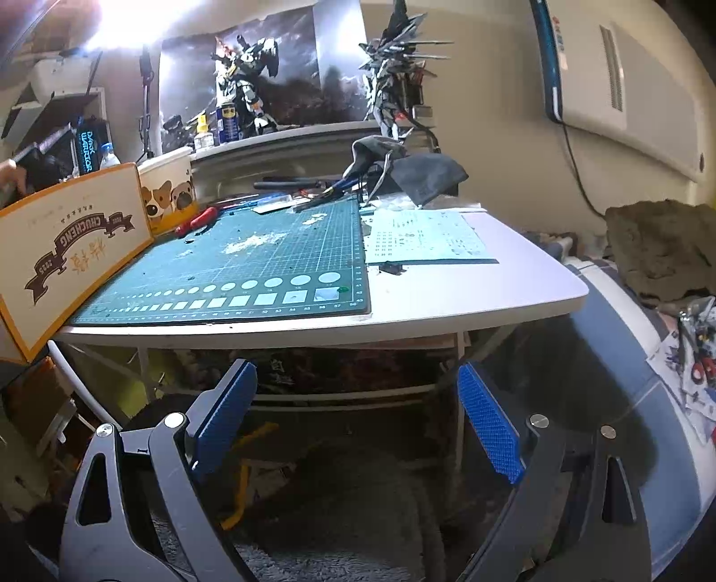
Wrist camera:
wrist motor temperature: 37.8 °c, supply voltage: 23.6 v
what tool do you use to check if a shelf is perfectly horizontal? a spirit level
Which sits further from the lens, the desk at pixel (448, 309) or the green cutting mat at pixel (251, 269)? The green cutting mat is the farther one.
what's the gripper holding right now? it isn't holding anything, the jaws are open and empty.
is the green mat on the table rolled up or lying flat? lying flat
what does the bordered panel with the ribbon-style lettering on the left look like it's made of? cardboard
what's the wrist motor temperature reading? 37.8 °c
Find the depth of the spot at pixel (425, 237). About 267 mm from the camera.
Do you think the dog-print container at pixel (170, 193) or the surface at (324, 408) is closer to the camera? That's the dog-print container at pixel (170, 193).
